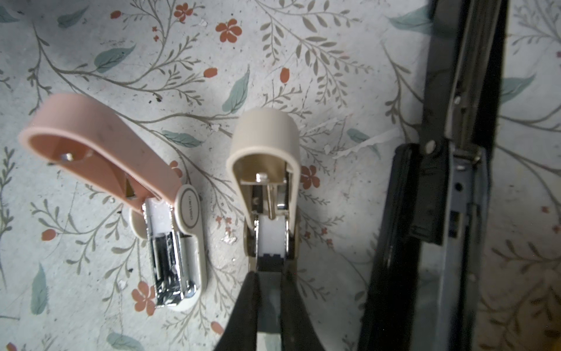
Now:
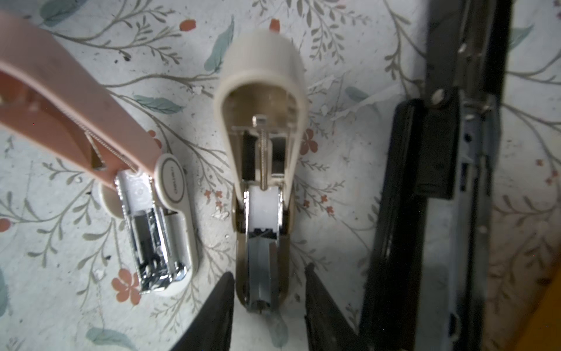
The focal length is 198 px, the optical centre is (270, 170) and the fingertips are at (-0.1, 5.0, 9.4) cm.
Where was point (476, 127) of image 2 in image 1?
[467, 177]
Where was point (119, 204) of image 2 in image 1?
[144, 227]
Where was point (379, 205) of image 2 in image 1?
[377, 241]
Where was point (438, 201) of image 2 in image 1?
[430, 245]
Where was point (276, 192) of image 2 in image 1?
[283, 221]
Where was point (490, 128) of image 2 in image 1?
[480, 179]
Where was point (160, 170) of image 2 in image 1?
[179, 200]
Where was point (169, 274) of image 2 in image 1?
[181, 291]
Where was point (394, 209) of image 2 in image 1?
[390, 248]
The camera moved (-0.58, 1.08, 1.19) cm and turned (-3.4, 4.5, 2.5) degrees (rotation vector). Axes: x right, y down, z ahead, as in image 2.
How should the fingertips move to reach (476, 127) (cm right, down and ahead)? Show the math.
Same point in image 1: (467, 177)
Lens distortion: small
Corrected for the turn = (467, 177) rotated by (3.4, -4.5, -2.5) degrees = (438, 157)
Shift in x = 438 - 476 = -38 px
Pixels from centre = 438 - 270 = 168 px
Depth = (focal length × move right - pixels from centre × move ahead) / shift = (198 × (-0.58) - 168 × 1.19) / (-38) = (-114.84 - 199.92) / (-38) = -314.76 / (-38) = 8.3 cm
Right of the camera = (x - centre x) × depth / focal length = (476 - 270) × 8.3 / 198 = 8.6 cm
Down from the camera = (y - centre y) × depth / focal length = (127 - 170) × 8.3 / 198 = -1.8 cm
Offset = (right, down, depth) - fingertips = (8.6, -1.8, 8.3) - (-0.1, 5.0, 9.4) = (8.7, -6.8, -1.1) cm
Between the fingers? no
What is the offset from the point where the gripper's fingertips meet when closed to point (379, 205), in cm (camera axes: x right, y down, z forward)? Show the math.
Same point in image 1: (377, 241)
Lens distortion: small
Corrected for the turn = (377, 241) rotated by (3.4, -4.5, -2.5) degrees = (359, 221)
Shift in x = 359 - 379 = -20 px
Pixels from centre = 359 - 270 = 89 px
Depth = (focal length × move right - pixels from centre × move ahead) / shift = (198 × (-0.58) - 89 × 1.19) / (-20) = (-114.84 - 105.91) / (-20) = -220.75 / (-20) = 11.0 cm
Right of the camera ≈ 6.0 cm
Down from the camera ≈ 1.8 cm
Offset = (right, down, depth) - fingertips = (6.0, 1.8, 11.0) - (-0.1, 5.0, 9.4) = (6.1, -3.2, 1.6) cm
Between the fingers? no
